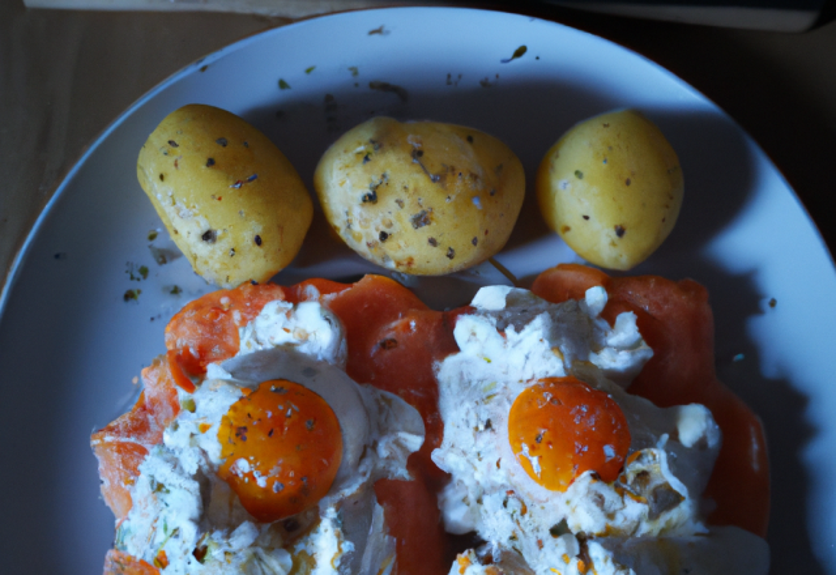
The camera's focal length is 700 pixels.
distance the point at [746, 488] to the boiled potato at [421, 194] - 14.1 cm
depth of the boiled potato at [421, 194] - 21.3 cm
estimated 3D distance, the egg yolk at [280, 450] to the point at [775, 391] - 16.5 cm
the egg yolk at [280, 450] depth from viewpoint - 17.5 cm
